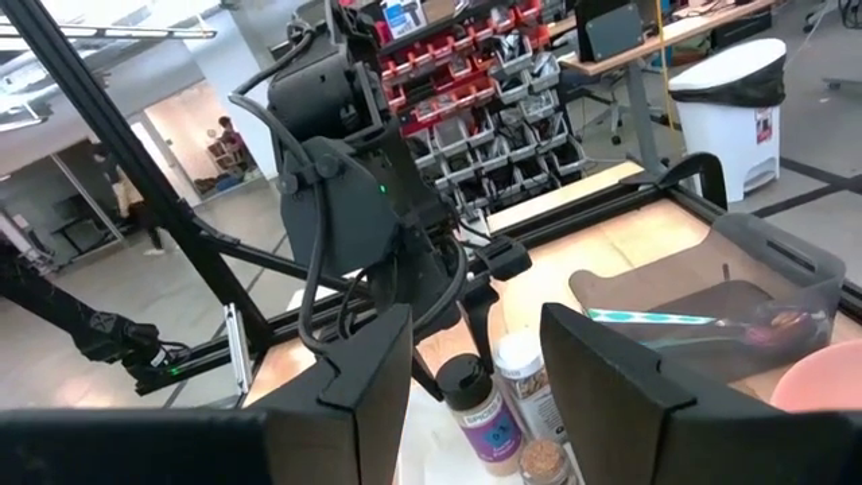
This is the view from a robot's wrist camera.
Can you tell how far the spice jar at (472,395) is from the camera?
(A) 34.7 centimetres
(B) 20.2 centimetres
(A) 34.7 centimetres
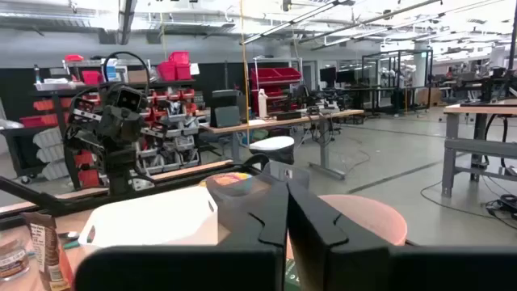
Can you tell how far the packet at (56,276) is from the camera?
(A) 34.5 centimetres
(B) 16.5 centimetres
(C) 7.9 centimetres
(A) 34.5 centimetres
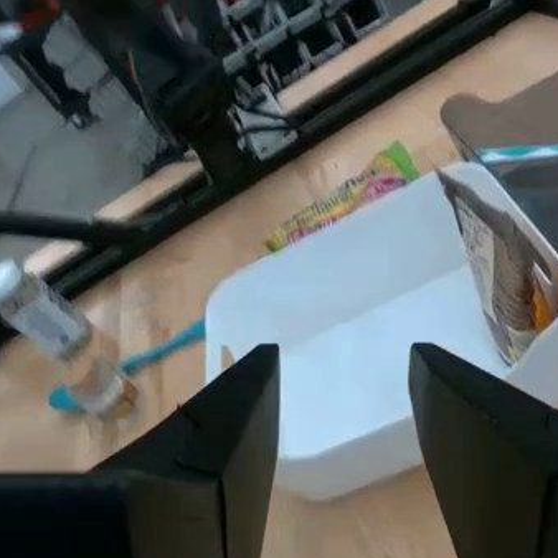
Can you tell how far the food packet at (390,172) is from the camera?
(A) 29.9 centimetres
(B) 44.6 centimetres
(B) 44.6 centimetres
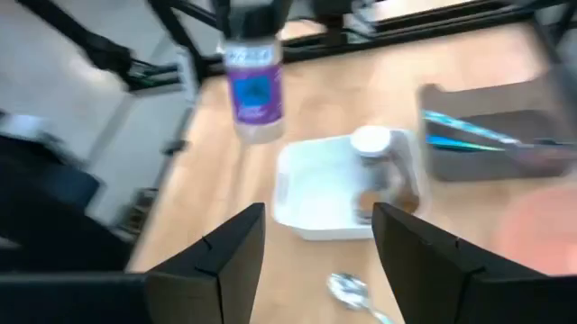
Can you tell how far the spoon at (347,288) is from the camera?
(A) 64.7 centimetres
(B) 37.6 centimetres
(C) 111.2 centimetres
(B) 37.6 centimetres
